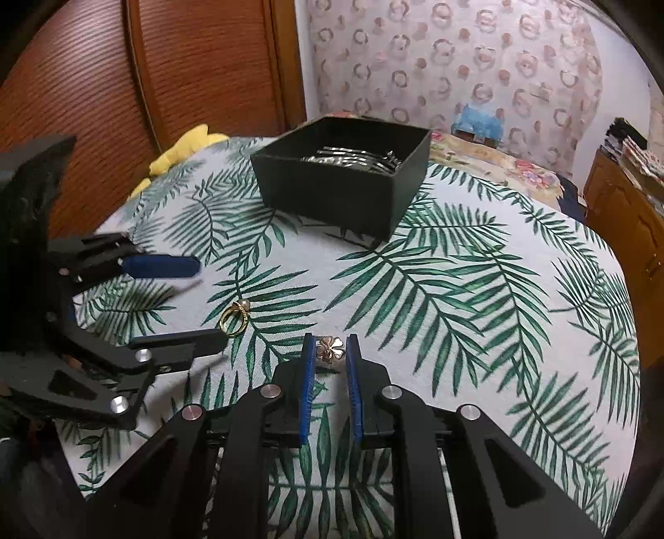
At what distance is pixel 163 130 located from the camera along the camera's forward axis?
2.222ft

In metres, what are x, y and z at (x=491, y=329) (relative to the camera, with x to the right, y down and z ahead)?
(0.102, 0.031, 0.136)

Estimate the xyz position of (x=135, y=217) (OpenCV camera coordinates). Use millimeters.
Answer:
(-272, -87, 272)

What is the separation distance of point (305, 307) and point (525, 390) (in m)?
0.149

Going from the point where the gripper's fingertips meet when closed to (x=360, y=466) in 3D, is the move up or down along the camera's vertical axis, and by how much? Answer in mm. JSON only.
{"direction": "down", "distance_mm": 53}

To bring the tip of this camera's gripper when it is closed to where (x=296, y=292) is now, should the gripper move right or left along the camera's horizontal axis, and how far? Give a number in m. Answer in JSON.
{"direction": "left", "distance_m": 0.024}

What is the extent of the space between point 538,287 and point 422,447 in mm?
171

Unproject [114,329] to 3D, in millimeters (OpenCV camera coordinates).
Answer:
(-186, 43, 158)

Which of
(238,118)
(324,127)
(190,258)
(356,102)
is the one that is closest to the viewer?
(190,258)

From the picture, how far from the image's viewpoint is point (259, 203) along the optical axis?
0.245m

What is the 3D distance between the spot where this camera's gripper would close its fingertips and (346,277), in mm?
59

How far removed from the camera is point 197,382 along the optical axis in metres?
0.130

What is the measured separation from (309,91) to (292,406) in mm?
2524

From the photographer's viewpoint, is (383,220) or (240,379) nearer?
(240,379)

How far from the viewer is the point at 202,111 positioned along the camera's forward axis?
2.569ft

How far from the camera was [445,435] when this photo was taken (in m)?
0.064

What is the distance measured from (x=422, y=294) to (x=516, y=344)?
0.239ft

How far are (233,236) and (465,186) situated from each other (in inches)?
9.65

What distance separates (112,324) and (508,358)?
302 mm

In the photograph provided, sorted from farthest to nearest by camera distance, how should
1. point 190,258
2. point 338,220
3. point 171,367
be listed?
1. point 338,220
2. point 190,258
3. point 171,367

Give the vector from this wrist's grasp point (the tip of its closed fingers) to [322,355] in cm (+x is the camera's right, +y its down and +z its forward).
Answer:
(-0.5, 0.4, 0.4)

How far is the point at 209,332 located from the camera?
12.1cm

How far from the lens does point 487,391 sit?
11.3 cm

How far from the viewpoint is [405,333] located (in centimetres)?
14.2

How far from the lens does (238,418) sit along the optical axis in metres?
0.064

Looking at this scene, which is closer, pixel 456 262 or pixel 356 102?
pixel 456 262

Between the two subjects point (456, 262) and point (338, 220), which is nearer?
point (456, 262)
